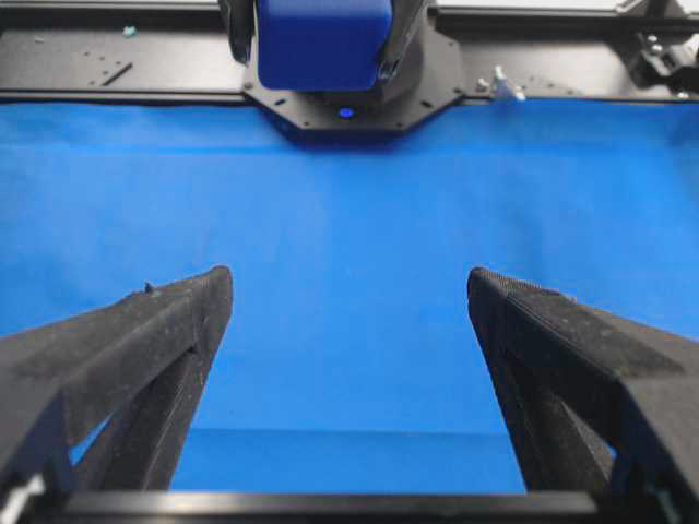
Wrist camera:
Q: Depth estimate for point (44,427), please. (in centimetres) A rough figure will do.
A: 9
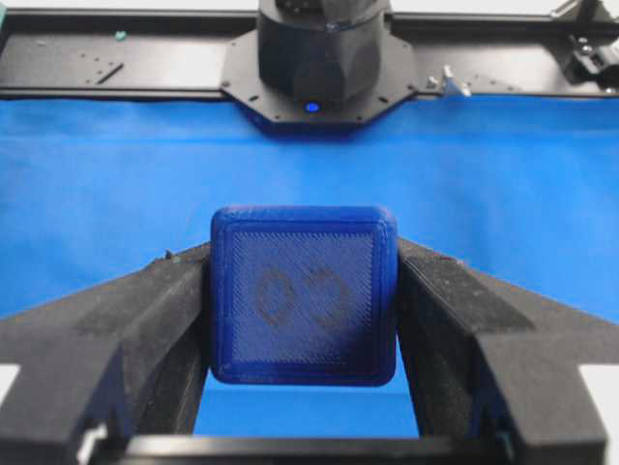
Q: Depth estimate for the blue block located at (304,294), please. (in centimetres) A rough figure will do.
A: 14
